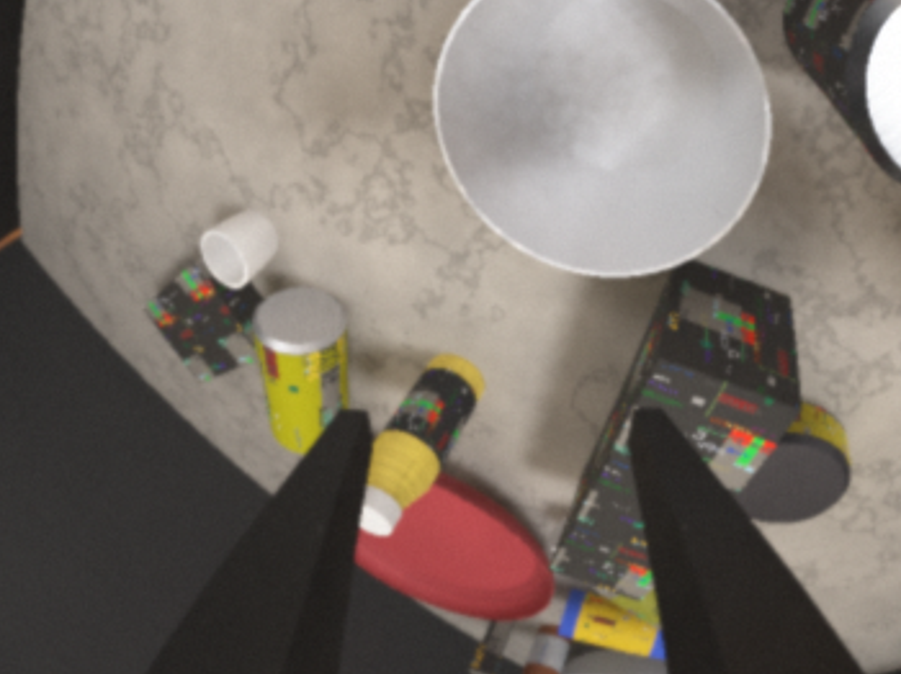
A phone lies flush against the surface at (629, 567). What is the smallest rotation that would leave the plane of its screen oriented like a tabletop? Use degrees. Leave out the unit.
0

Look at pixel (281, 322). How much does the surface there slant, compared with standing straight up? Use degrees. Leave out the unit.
0

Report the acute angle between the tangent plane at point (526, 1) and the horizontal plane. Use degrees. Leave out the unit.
77

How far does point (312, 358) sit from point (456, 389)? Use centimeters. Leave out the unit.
10

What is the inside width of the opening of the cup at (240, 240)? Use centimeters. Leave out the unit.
4

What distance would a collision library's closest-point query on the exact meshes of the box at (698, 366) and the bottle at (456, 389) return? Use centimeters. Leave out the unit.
9

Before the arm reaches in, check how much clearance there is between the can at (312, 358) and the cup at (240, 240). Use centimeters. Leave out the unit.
2

